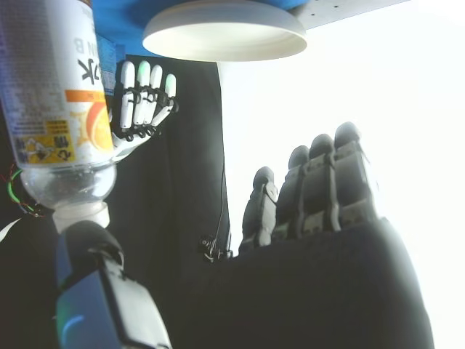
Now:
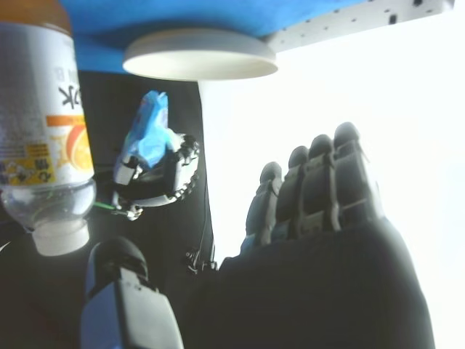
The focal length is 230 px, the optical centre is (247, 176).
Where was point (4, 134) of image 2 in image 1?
[23, 109]
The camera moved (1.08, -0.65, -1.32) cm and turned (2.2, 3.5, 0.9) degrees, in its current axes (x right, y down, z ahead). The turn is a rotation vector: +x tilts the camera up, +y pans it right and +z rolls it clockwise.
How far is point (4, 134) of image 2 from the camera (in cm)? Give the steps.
Match in image 1: (23, 109)
Lens distortion: too large to triangulate
Estimated depth ≈ 13.6 cm
